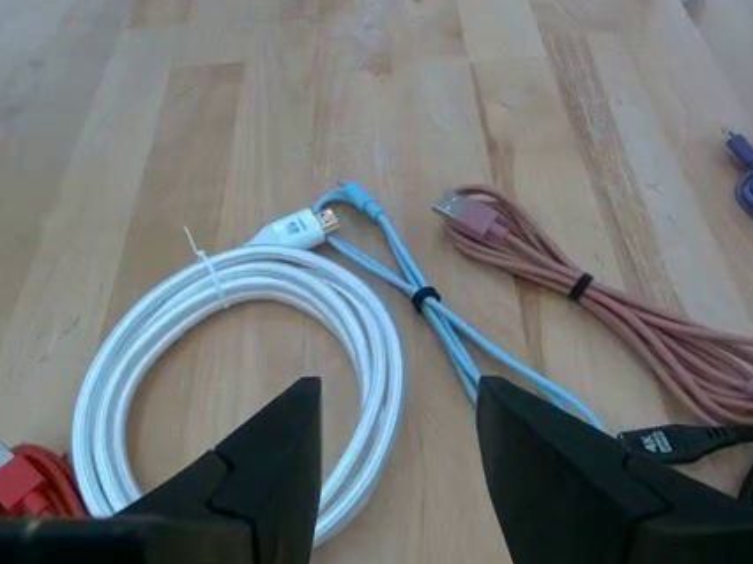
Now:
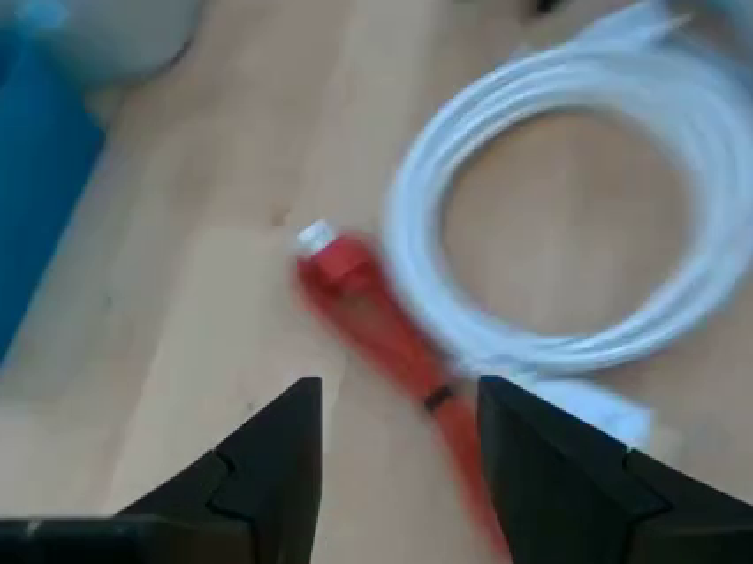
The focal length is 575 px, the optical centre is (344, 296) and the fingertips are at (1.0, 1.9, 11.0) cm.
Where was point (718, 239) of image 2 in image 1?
[371, 416]
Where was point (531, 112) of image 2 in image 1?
[217, 307]
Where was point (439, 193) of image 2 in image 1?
[130, 393]
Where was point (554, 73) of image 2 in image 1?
[234, 271]
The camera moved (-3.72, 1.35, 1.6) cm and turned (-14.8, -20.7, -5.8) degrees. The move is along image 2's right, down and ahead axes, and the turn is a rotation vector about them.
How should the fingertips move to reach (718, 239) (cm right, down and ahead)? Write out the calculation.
Match in image 1: (371, 416)
Lens distortion: small
Without the rotation = (371, 416) rotated by (14.8, 20.7, 5.8) degrees = (585, 281)
Disparity in x = 585 − 718 = -133 px
Pixels from centre = 585 − 344 = 241 px
Depth = (focal length × move right − pixels from centre × move ahead) ÷ disparity = (575 × (-3.72) − 241 × 1.6) ÷ (-133) = (-2139 − 385.6) ÷ (-133) = -2524.6 ÷ (-133) = 19.0 cm
Right of the camera = (x − centre x) × depth ÷ focal length = (718 − 344) × 19.0 ÷ 575 = 12.4 cm
Down from the camera = (y − centre y) × depth ÷ focal length = (239 − 296) × 19.0 ÷ 575 = -1.9 cm
Offset = (right, down, depth) − fingertips = (12.4, -1.9, 19.0) − (1.0, 1.9, 11.0) = (11.4, -3.8, 8.0) cm
Between the fingers? no
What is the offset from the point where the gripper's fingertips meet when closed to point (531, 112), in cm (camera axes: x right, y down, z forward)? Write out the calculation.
Match in image 1: (217, 307)
Lens distortion: small
Without the rotation = (217, 307) rotated by (14.8, 20.7, 5.8) degrees = (435, 153)
Disparity in x = 435 − 531 = -96 px
Pixels from centre = 435 − 344 = 91 px
Depth = (focal length × move right − pixels from centre × move ahead) ÷ disparity = (575 × (-3.72) − 91 × 1.6) ÷ (-96) = (-2139 − 145.6) ÷ (-96) = -2284.6 ÷ (-96) = 23.8 cm
Right of the camera = (x − centre x) × depth ÷ focal length = (531 − 344) × 23.8 ÷ 575 = 7.7 cm
Down from the camera = (y − centre y) × depth ÷ focal length = (112 − 296) × 23.8 ÷ 575 = -7.6 cm
Offset = (right, down, depth) − fingertips = (7.7, -7.6, 23.8) − (1.0, 1.9, 11.0) = (6.7, -9.5, 12.8) cm
Between the fingers? no
